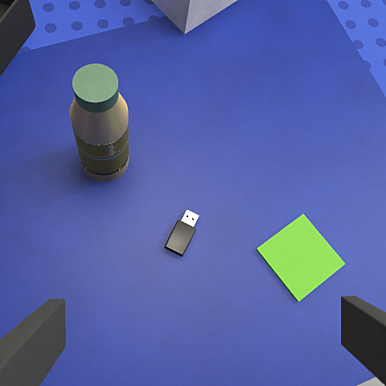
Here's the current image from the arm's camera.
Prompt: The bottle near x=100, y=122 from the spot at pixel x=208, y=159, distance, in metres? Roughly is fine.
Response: Somewhere around 0.14 metres.

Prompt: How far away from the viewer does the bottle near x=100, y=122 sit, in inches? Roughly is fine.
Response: About 12 inches from the camera.

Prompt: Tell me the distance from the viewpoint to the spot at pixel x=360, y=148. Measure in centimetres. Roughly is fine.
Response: Roughly 45 centimetres from the viewpoint.

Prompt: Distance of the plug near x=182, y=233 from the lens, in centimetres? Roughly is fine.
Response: I'd say 39 centimetres.

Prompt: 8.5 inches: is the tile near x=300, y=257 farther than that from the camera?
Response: yes

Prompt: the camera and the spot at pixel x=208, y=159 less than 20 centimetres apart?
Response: no

